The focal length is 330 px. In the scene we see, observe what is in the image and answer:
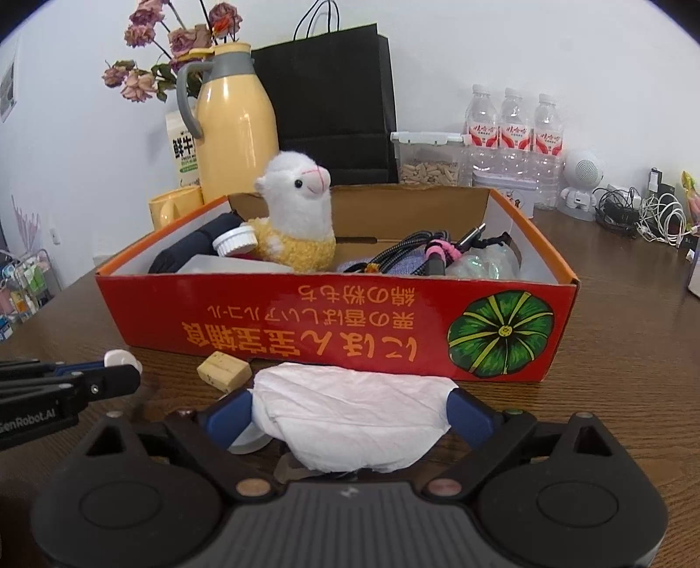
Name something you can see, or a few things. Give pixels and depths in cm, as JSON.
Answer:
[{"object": "red cardboard box", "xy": [306, 323], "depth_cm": 17.8}, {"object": "yellow eraser block", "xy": [223, 371], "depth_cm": 18.9}, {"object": "alpaca plush", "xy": [302, 218], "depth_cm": 25.2}, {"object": "crumpled white tissue", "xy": [350, 414], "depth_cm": 13.3}]

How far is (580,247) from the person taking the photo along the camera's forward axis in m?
0.362

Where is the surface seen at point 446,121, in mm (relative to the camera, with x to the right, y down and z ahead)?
(179, -369, 521)

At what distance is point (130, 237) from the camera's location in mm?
909

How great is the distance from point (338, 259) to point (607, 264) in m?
0.340

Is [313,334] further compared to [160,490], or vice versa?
[313,334]

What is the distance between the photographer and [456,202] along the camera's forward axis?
1.094 feet

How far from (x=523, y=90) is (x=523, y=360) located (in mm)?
567

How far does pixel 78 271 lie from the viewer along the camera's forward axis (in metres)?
1.122

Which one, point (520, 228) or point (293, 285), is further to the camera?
point (520, 228)

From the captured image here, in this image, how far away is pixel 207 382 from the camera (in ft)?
0.645

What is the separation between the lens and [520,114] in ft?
1.460

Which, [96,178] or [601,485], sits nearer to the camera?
[601,485]

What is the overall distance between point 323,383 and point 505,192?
44.7cm

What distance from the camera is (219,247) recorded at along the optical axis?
10.28 inches

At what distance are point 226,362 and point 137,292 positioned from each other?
0.083 metres

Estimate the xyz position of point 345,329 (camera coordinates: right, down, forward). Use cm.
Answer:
(-0.3, 0.8, 17.6)

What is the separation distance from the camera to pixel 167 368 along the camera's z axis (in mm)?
211
